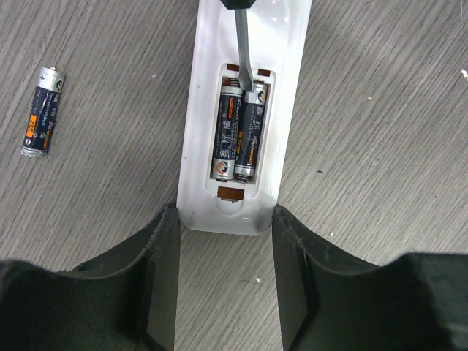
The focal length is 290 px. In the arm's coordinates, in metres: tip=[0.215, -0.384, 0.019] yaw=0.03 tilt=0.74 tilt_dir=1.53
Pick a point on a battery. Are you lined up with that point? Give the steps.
Battery: pixel (44, 104)
Spot straight below the gripper: (228, 212)
Error right in the picture: about -0.084 m
Error up in the picture: about 0.054 m
Picture right, in the arm's axes = (cos(yaw), sin(yaw)) = (cos(0.03), sin(0.03)) = (1.000, 0.030)
Picture up, in the arm's axes = (-sin(yaw), cos(yaw)) = (-0.030, 1.000)
Move = error right * picture right + error up * picture up = -0.084 * (1.000, 0.030) + 0.054 * (-0.030, 1.000) = (-0.086, 0.051) m
Goal = tip + move = (0.215, -0.384) + (-0.086, 0.051) = (0.129, -0.333) m
Length of the move = sqrt((-0.086)^2 + 0.051^2) = 0.100 m
Lined up (within 0.02 m)? 0.100 >= 0.02, so no
